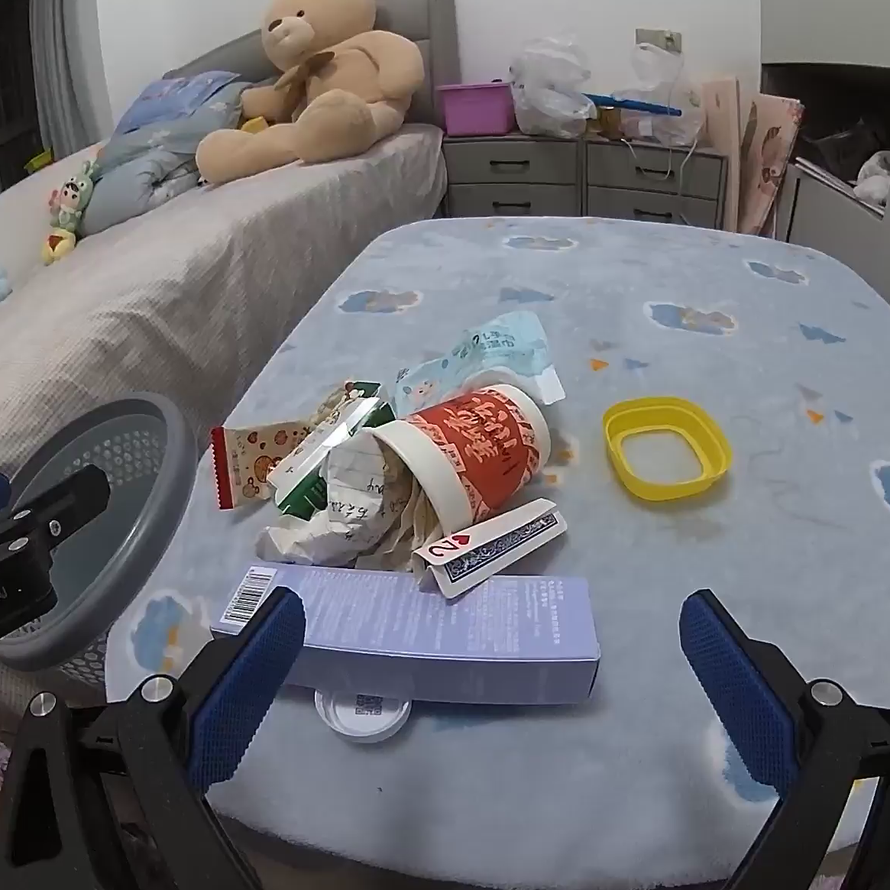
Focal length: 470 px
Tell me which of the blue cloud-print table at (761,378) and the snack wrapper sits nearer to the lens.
The snack wrapper

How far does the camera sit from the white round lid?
16.7 centimetres

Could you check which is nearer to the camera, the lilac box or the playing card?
The lilac box

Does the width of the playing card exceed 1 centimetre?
Yes

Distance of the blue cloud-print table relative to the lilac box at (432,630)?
30.4 centimetres

